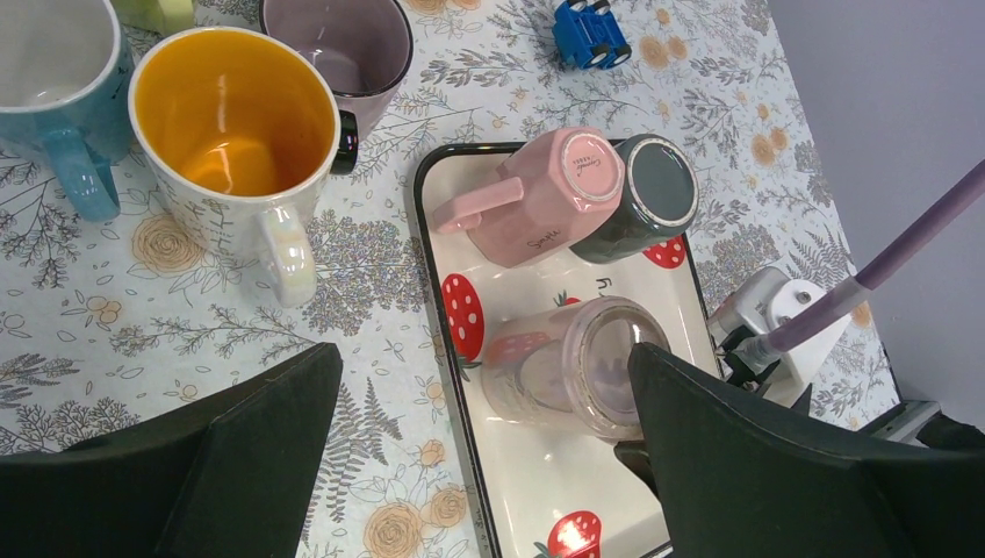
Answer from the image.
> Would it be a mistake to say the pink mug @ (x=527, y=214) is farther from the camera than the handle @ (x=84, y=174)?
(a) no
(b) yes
a
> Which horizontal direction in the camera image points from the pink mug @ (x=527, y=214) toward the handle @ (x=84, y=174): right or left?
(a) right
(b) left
b
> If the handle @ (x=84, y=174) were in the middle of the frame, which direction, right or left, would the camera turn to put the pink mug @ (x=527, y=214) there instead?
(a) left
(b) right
b
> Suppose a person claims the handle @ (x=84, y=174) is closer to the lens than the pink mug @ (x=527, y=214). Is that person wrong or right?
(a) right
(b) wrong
a
